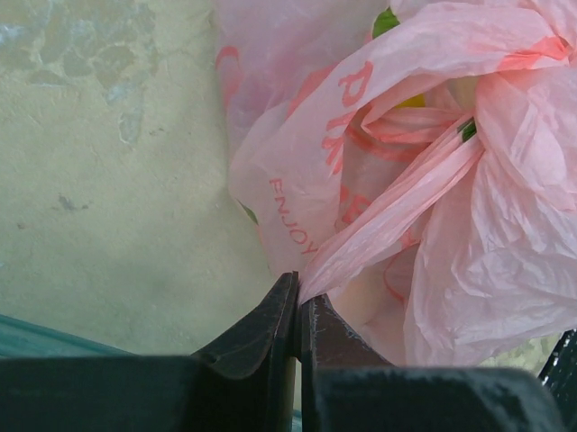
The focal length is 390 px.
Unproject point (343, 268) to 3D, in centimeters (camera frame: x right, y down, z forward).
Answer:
(1.8, 1.7, 12.2)

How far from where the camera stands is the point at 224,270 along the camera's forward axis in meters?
0.27

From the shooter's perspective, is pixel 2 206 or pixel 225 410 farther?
pixel 2 206

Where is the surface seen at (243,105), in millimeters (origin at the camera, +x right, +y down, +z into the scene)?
(-28, -72, 255)

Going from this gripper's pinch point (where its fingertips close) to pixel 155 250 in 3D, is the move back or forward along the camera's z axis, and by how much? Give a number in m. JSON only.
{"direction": "forward", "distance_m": 0.113}

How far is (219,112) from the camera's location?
270 mm

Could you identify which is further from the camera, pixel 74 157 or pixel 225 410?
pixel 74 157

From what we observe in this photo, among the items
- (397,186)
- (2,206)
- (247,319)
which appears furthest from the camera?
(2,206)

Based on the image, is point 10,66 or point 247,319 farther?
point 10,66

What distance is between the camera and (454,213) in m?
0.13

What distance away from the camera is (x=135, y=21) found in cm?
26.2

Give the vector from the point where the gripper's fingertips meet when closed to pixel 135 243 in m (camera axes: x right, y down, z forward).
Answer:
(-0.104, -0.008, 0.111)

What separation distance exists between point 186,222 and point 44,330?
0.347ft

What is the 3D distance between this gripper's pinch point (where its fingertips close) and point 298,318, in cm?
3.6

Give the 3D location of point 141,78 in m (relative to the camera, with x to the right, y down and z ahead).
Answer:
(-0.095, -0.090, 0.262)

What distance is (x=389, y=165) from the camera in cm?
15.0

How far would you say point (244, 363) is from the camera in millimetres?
69

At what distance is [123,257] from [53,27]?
0.493 feet

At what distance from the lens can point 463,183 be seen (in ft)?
0.42

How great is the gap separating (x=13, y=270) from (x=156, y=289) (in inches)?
3.25

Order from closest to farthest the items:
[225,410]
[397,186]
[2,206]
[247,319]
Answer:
1. [225,410]
2. [247,319]
3. [397,186]
4. [2,206]

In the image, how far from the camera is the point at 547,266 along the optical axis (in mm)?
121

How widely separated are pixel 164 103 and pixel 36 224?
0.358ft

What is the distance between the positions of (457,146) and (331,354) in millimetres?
84

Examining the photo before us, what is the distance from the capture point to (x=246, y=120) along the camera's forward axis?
0.25 metres

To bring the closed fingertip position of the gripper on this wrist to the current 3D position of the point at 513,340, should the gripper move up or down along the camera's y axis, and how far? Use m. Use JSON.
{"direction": "down", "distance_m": 0.022}

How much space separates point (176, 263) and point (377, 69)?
7.62 inches
